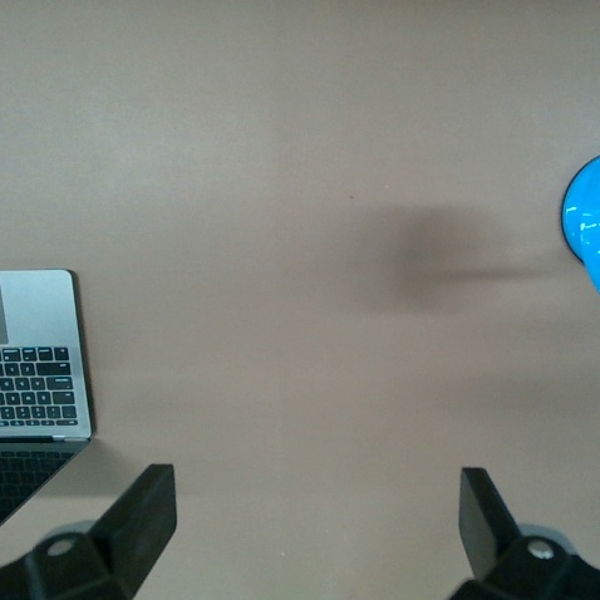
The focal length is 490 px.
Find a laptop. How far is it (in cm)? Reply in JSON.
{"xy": [20, 414], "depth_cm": 59.2}
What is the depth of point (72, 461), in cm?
61.2
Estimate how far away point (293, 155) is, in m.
0.55
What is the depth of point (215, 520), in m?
0.62
